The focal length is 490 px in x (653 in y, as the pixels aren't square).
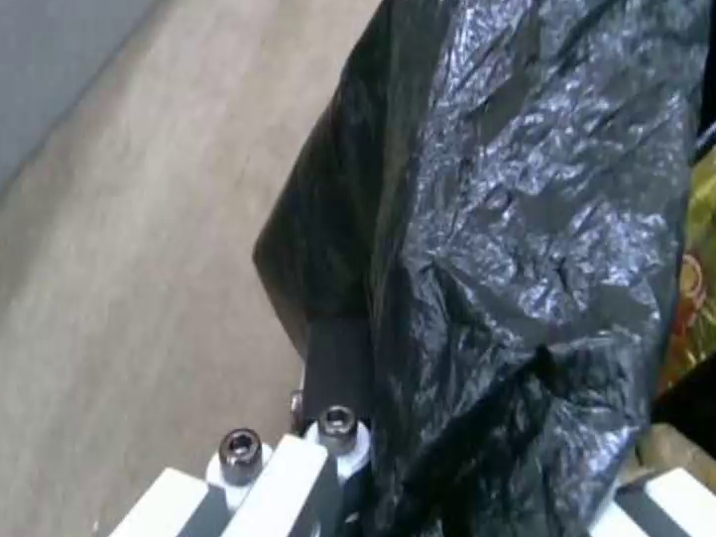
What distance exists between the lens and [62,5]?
1.443 feet

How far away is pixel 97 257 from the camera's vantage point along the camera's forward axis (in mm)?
448

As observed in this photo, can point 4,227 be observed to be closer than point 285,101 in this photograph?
Yes

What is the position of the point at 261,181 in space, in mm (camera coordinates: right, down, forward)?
(-103, -69, 514)

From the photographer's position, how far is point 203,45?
0.575 metres

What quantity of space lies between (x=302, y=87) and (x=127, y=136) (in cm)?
20.0

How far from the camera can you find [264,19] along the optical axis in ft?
2.003

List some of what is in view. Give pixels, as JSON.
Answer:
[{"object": "bag", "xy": [512, 235]}]

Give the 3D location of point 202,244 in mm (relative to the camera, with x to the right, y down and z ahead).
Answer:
(-153, -18, 473)

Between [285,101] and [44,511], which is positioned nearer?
[44,511]

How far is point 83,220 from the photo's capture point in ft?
1.507

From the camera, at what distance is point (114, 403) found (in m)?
0.400

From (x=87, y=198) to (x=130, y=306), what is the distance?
103 mm

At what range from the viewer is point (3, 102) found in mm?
412

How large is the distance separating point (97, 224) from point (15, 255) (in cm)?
7.3

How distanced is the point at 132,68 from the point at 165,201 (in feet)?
0.472

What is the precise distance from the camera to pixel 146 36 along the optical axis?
1.849 ft

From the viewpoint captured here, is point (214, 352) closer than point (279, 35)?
Yes
